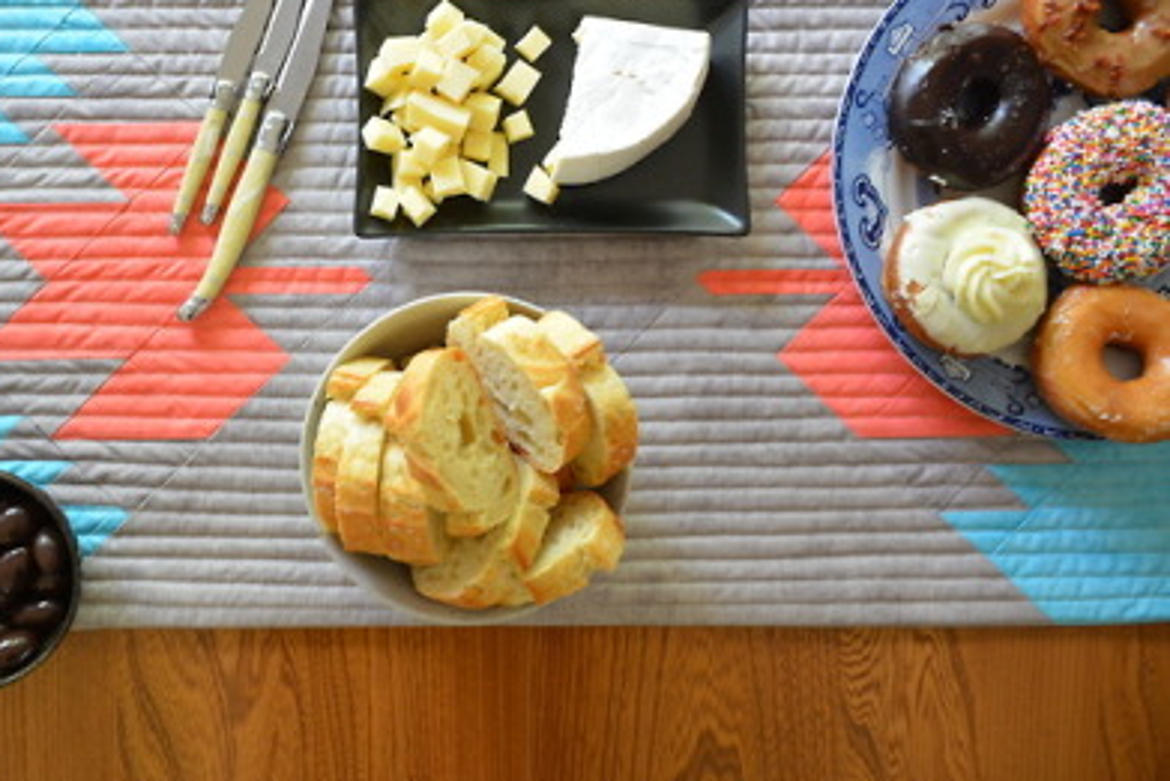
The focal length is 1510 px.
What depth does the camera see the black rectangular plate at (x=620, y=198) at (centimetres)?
85.4
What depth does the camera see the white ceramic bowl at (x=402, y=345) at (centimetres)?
77.4
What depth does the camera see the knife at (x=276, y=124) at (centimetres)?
85.9
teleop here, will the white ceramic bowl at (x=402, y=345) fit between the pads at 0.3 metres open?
Yes.
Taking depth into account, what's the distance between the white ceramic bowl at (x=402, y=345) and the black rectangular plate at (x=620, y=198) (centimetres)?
16.7
